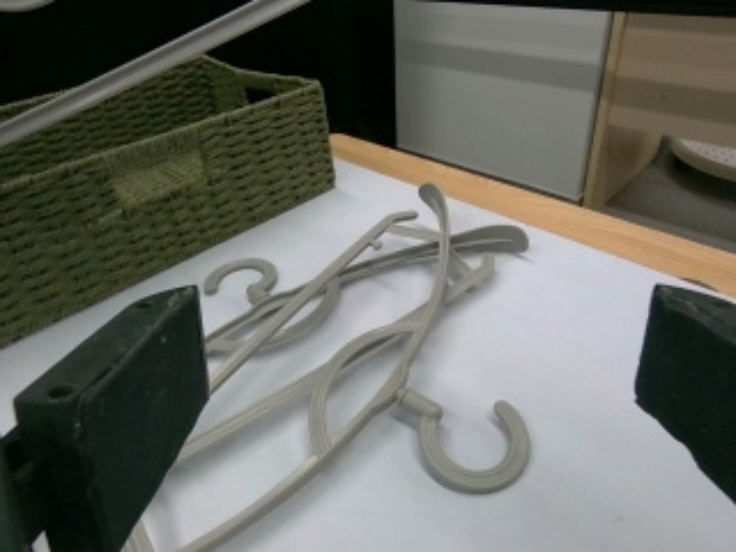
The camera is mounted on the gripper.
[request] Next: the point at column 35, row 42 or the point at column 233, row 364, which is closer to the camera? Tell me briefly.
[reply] The point at column 233, row 364, I think.
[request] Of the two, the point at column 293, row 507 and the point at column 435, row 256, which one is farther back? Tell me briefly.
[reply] The point at column 435, row 256, by depth.
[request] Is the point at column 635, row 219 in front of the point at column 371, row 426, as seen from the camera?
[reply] No.
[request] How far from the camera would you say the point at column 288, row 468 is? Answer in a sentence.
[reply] The depth is 294mm.
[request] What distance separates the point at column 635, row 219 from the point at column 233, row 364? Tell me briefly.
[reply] Estimated: 1546mm.
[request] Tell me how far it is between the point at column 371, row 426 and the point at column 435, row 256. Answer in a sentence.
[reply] It comes to 184mm.
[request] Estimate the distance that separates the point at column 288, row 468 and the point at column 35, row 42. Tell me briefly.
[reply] approx 1039mm
